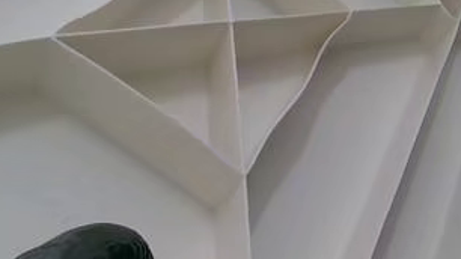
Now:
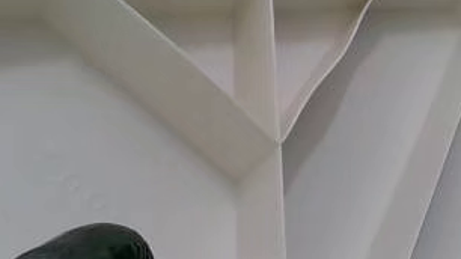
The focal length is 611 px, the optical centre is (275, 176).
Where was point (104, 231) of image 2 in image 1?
on the gripper
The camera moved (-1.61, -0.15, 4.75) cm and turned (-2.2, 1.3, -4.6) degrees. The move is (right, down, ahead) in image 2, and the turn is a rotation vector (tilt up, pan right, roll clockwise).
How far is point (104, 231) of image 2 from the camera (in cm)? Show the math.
Same point in image 1: it moves with the camera, so can't triangulate
Depth ≈ 9.0 cm
